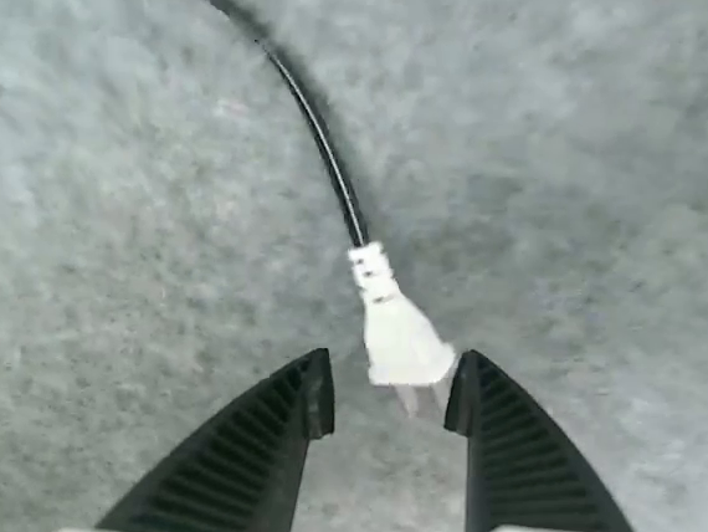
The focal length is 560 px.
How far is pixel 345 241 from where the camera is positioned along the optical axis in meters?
0.153

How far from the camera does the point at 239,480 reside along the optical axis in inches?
3.57

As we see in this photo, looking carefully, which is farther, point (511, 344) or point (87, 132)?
point (511, 344)

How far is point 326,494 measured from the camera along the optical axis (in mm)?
187

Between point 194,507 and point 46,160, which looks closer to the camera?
point 194,507

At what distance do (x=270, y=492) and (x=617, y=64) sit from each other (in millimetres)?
125

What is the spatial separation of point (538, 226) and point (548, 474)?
3.09 inches

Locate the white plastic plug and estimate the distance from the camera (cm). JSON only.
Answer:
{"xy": [401, 336], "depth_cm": 14.9}

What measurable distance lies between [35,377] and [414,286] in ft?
0.376

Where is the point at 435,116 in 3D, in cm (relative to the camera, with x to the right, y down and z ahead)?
(2.1, -3.8, 14.1)

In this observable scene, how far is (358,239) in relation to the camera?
149mm

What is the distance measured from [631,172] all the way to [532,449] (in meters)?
0.087

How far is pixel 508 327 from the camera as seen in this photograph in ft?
0.536

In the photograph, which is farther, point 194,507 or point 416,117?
point 416,117

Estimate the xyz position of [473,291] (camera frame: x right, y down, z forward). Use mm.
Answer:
(34, 7, 159)

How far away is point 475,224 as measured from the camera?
0.151 m

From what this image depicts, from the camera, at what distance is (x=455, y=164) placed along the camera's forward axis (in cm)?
14.6

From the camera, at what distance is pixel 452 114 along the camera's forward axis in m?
0.141
